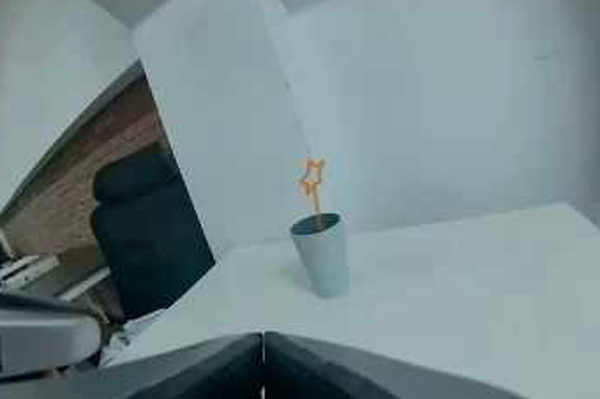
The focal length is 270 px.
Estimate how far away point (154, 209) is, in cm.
92.4
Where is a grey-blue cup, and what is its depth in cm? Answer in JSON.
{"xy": [322, 253], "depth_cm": 36.3}
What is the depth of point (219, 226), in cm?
76.6
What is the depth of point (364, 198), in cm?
72.2
